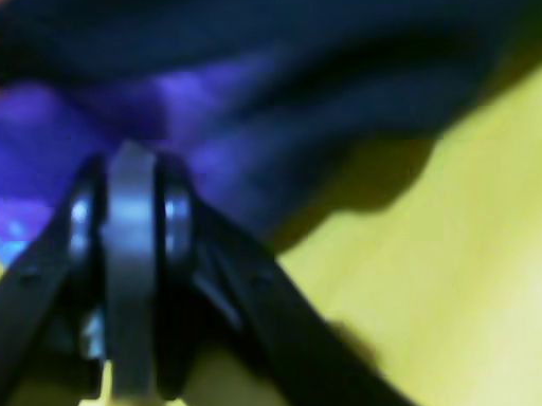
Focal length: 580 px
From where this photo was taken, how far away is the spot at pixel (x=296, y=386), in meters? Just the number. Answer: 0.065
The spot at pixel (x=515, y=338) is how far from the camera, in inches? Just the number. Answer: 6.2
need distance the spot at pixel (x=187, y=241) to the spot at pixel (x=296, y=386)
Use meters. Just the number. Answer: 0.034
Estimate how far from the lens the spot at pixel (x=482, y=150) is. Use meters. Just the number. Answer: 0.165
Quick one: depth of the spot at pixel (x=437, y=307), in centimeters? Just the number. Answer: 15.9
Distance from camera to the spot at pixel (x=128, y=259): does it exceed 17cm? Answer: no
